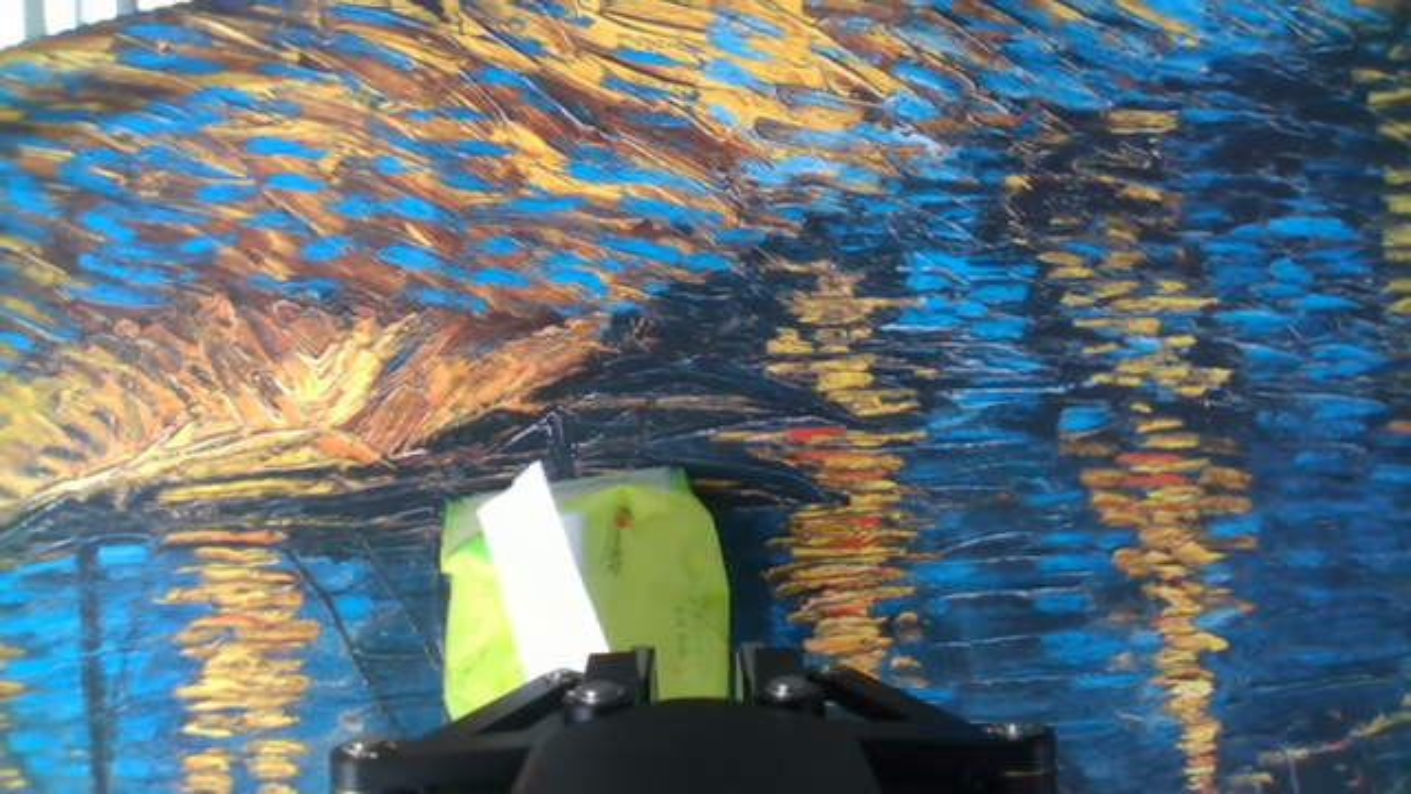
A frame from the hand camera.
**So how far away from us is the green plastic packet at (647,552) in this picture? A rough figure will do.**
367 mm.

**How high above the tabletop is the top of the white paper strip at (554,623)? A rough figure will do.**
129 mm.

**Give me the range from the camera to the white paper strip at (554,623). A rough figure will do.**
294 mm.

